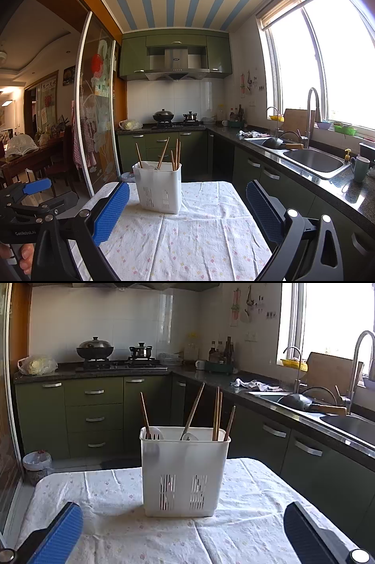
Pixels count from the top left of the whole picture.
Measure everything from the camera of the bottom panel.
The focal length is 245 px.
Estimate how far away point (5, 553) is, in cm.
6.4
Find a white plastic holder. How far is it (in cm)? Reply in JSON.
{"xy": [185, 473], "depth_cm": 39.9}
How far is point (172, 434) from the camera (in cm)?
43.1
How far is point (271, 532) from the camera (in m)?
0.404
